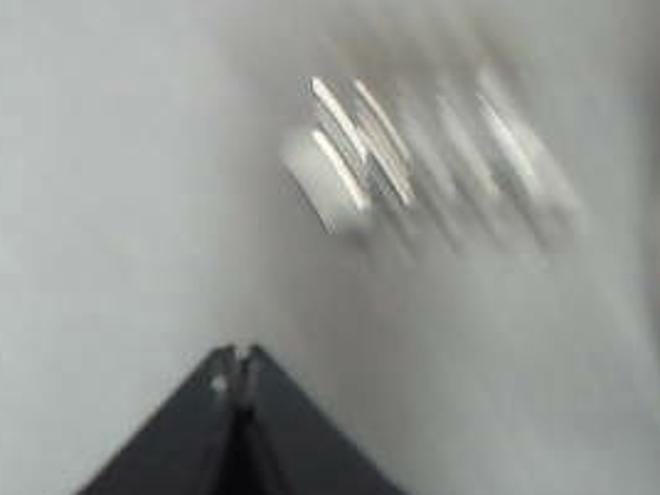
1. Estimate the distance from the camera to pixel x=16, y=136. (in cm)
52.4
2. Estimate the distance from the camera to pixel x=89, y=350. (in cm)
46.6
3. Estimate the distance from the camera to pixel x=304, y=134. (in cm)
52.8
4. Estimate the distance from the camera to pixel x=55, y=299. (in cm)
47.9
